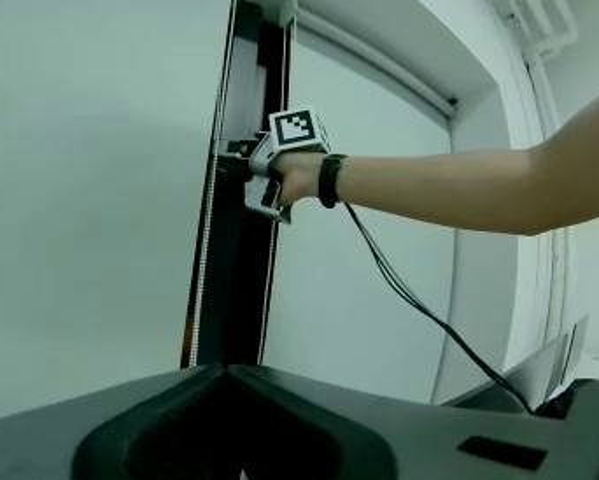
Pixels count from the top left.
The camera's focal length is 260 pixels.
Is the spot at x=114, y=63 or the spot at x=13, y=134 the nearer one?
the spot at x=13, y=134
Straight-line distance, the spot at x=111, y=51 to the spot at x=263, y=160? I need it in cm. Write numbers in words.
thirty-one centimetres
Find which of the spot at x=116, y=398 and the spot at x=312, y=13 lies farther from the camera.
the spot at x=312, y=13
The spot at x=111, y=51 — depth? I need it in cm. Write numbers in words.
twenty-nine centimetres
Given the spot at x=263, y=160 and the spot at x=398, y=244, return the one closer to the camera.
the spot at x=263, y=160
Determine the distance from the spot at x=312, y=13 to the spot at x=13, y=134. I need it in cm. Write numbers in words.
seventy centimetres
